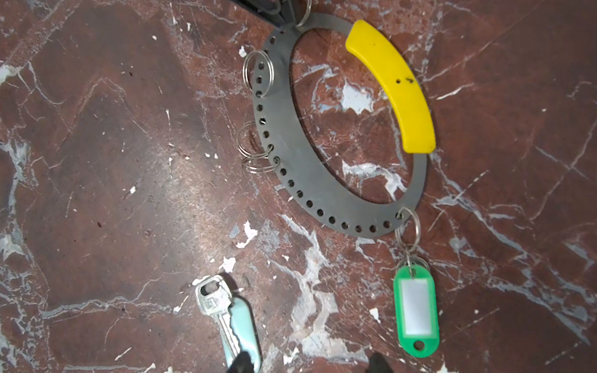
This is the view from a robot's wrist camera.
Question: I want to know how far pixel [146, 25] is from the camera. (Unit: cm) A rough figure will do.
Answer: about 21cm

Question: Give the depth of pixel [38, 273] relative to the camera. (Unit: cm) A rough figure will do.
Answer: about 22cm

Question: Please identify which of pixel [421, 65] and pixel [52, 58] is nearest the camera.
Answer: pixel [421, 65]

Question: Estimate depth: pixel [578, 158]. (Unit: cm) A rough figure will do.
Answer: about 15cm

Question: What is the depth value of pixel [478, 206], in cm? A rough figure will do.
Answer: about 16cm

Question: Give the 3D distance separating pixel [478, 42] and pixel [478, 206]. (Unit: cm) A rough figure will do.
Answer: about 9cm

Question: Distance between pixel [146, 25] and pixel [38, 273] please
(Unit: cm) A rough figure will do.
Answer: about 19cm

